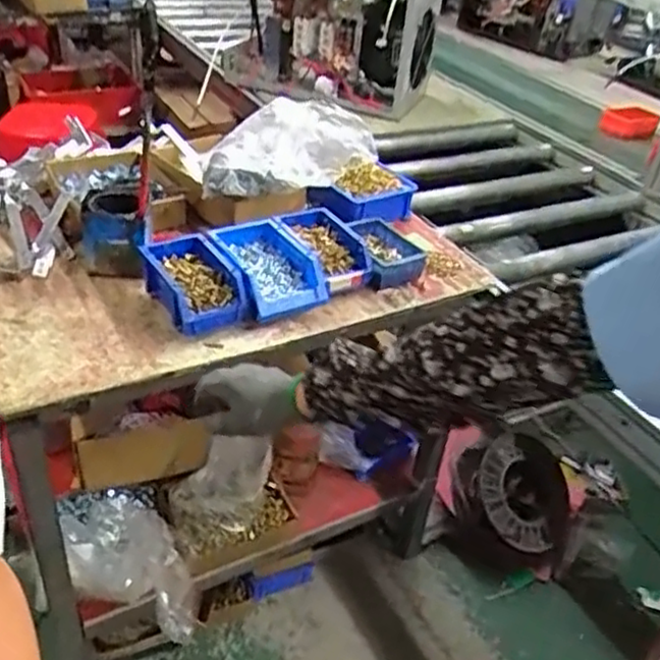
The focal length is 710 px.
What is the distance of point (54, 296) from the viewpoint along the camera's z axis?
1.023 meters

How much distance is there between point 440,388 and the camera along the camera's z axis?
58.5 cm

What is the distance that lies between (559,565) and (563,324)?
126.3 cm

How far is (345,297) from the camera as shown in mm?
1089

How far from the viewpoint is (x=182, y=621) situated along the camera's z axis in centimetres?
110.5

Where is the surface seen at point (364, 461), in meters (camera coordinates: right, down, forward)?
(0.068, 0.263, 1.416)

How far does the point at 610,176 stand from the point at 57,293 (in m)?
1.304

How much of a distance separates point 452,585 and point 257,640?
444 millimetres

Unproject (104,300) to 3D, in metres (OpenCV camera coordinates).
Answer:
(-0.333, -0.043, 1.049)

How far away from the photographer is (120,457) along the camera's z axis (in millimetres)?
1313

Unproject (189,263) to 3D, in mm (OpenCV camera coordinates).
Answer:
(-206, -98, 1047)

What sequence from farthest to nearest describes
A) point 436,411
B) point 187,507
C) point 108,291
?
point 187,507, point 108,291, point 436,411

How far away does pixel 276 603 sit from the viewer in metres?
1.458

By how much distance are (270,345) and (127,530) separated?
44.9 cm

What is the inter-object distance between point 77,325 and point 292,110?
55.4 cm

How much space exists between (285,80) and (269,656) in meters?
1.352

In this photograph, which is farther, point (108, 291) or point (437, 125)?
point (437, 125)

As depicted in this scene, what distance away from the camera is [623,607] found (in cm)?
166.1

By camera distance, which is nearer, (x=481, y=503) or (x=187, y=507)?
(x=187, y=507)

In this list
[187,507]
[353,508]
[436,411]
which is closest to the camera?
[436,411]

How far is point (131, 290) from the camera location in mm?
1056

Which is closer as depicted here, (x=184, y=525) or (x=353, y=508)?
(x=184, y=525)

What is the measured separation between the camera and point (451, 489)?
63.46 inches
